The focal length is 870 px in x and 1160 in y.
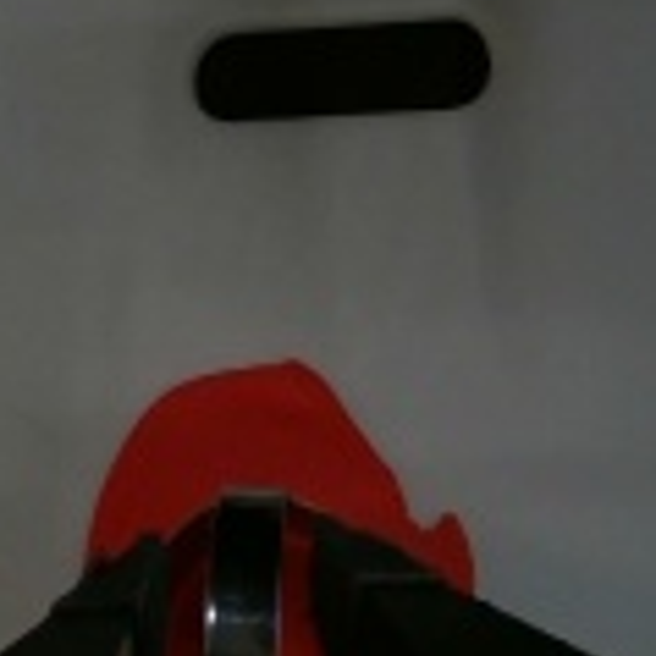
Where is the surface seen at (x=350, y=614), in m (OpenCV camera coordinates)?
(0.003, 0.030, 0.120)

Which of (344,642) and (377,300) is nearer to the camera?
(344,642)

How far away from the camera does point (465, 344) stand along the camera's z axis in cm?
24.3

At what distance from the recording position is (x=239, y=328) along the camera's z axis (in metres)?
0.243

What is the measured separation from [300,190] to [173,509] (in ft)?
0.277

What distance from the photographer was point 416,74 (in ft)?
0.876

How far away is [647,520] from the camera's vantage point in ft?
0.752

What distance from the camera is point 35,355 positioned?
0.241m

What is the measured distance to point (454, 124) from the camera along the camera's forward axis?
263 millimetres

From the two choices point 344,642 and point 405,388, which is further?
point 405,388

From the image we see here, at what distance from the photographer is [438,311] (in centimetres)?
24.6

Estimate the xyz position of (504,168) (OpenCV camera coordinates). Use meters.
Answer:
(0.048, -0.033, 0.259)

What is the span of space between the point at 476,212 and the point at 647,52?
62mm

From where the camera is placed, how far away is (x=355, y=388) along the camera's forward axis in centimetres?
23.9

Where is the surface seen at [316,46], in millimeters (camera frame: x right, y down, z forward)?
(-4, -63, 270)

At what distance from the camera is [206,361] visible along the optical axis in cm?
24.0

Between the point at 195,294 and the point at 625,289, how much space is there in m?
0.117

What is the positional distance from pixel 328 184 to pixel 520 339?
0.063m

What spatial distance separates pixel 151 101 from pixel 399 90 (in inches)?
2.91

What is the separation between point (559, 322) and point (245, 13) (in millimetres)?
117
